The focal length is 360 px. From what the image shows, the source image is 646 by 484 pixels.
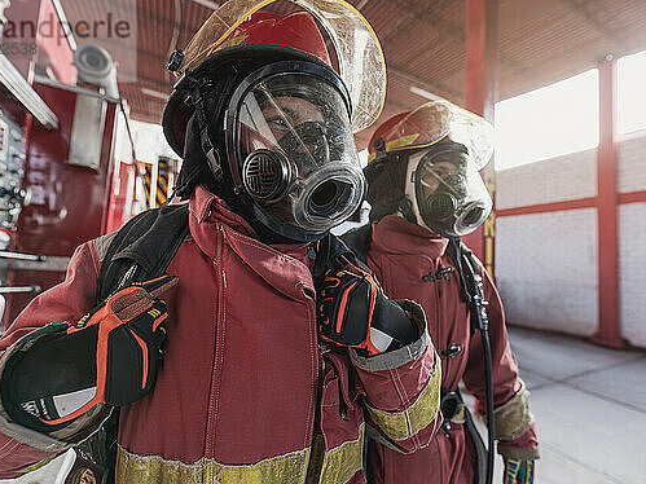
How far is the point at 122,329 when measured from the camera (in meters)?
0.63

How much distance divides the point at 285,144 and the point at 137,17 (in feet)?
25.0

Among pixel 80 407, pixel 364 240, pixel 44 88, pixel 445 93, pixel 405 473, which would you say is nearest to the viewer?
pixel 80 407

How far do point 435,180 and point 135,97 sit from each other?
11191 millimetres

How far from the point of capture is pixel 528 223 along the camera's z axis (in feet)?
25.7

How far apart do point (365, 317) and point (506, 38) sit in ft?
24.4

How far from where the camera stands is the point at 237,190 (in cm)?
86

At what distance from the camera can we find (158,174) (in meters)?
6.71

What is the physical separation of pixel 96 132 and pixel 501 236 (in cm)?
825

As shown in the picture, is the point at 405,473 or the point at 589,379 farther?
the point at 589,379

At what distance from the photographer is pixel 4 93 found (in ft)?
6.39

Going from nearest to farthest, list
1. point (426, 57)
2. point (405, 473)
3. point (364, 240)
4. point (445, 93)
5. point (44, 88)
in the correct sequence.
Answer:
point (405, 473), point (364, 240), point (44, 88), point (426, 57), point (445, 93)

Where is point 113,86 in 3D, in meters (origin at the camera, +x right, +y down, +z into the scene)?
(-2.10, -1.56, 3.68)

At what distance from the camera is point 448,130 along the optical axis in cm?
151

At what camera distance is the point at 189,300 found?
2.52ft

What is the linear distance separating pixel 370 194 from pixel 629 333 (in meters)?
7.05

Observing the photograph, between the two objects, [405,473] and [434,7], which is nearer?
[405,473]

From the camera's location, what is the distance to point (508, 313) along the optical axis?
27.0 feet

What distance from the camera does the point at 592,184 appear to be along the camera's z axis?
22.1ft

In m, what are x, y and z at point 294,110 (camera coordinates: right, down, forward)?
(-0.06, -0.30, 0.83)

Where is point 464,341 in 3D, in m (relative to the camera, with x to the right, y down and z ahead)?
(0.54, 0.38, 1.37)

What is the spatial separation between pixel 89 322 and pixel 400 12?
6704mm

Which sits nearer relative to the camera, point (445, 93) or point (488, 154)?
point (488, 154)
